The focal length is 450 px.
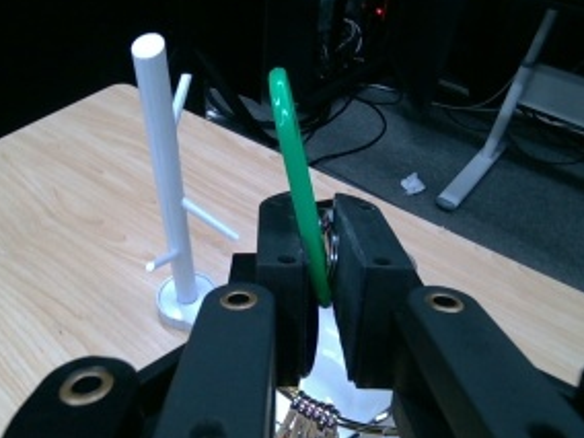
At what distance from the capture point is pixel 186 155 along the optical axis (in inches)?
23.89

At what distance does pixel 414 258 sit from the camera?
1.610 ft

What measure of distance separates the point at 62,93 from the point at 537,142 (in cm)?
165.2

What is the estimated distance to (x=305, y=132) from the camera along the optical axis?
1.74 meters

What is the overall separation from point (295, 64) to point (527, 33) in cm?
87.0

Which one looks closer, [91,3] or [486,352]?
[486,352]

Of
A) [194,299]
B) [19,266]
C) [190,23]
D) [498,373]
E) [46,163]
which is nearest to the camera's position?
[498,373]

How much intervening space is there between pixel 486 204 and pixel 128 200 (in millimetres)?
1269

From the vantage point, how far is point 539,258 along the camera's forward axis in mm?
1337

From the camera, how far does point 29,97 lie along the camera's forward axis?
1.07 meters

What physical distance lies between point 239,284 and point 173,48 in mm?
1614

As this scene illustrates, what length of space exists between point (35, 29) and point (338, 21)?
1.09 m

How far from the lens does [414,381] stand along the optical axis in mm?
73

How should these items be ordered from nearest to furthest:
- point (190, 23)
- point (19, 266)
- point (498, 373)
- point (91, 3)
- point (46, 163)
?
point (498, 373), point (19, 266), point (46, 163), point (91, 3), point (190, 23)

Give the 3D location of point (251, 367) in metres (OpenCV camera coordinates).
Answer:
(-0.005, 0.019, 0.058)

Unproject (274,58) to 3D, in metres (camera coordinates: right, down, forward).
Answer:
(-0.065, -0.583, 1.618)

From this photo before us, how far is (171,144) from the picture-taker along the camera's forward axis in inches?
12.00

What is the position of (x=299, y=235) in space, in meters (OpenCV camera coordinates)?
(0.001, 0.003, 0.090)

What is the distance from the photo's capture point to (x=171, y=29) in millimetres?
1475

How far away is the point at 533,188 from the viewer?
1.55 m

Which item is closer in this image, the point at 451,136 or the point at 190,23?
the point at 190,23

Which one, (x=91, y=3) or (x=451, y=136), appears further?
(x=451, y=136)

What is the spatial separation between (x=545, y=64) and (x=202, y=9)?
1.14 m
